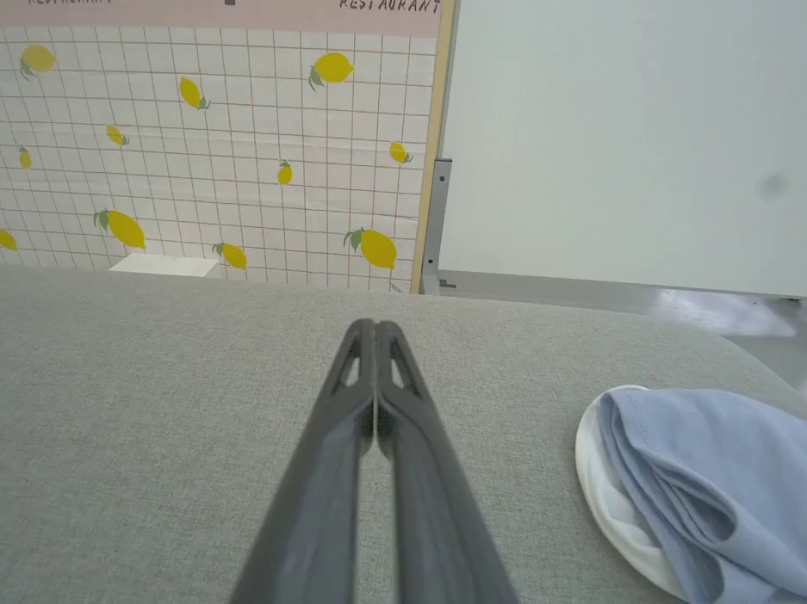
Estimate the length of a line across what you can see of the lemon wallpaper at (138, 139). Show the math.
Actual size ≈ 48.0 cm
Endpoints: (137, 26), (139, 252)
Size in pixels = √((139 - 137)² + (252 - 26)²) = 226 px
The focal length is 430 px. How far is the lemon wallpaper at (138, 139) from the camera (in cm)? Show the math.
Distance from the camera = focal length · actual size / size in pixels = 430 · 48.0 / 226 = 91.3 cm
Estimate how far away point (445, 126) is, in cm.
97.6
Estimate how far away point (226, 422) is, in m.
0.27
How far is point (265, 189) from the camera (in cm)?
91.7
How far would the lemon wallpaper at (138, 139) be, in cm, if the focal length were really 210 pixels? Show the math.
Distance from the camera = focal length · actual size / size in pixels = 210 · 48.0 / 226 = 44.6 cm
